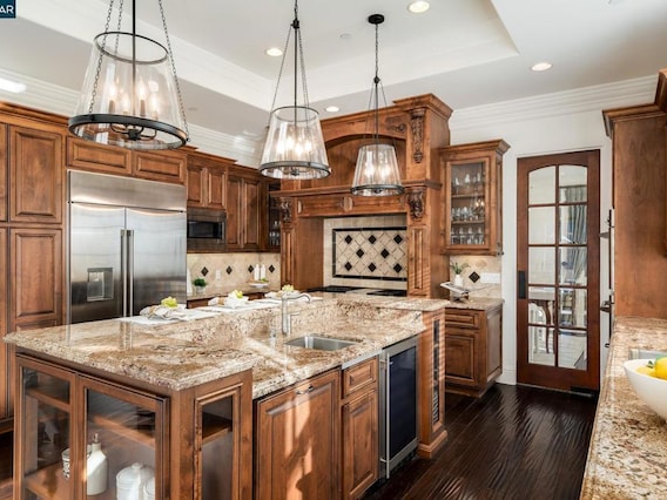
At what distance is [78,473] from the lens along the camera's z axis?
1691 mm

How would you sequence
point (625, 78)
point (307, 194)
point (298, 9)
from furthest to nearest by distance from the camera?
point (307, 194) → point (625, 78) → point (298, 9)

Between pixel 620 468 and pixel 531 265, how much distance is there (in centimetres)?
415

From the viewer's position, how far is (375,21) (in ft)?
12.1

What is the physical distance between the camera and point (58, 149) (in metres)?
3.75

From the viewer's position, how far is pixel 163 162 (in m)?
4.59

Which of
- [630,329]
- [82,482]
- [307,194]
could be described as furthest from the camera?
[307,194]

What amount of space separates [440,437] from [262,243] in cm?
372

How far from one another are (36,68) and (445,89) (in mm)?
3710

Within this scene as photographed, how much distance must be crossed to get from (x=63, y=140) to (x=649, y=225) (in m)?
4.66

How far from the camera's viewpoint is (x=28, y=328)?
3569mm

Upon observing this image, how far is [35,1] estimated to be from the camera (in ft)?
9.54

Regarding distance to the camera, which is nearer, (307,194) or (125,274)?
(125,274)

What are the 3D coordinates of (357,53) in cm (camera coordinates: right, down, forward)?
(23, -192, 435)

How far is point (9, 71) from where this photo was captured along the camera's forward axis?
3710 millimetres

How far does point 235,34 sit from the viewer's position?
3.90 m

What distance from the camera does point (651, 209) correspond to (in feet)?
10.6

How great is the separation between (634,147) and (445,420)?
259 centimetres

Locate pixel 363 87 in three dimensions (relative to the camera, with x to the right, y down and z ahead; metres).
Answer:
(0.29, -1.62, 4.44)

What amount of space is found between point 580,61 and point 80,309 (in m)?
4.80

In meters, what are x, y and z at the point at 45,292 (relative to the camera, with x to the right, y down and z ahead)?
(-2.43, 0.36, 3.67)

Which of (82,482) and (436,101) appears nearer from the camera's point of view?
(82,482)

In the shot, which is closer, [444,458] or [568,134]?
[444,458]
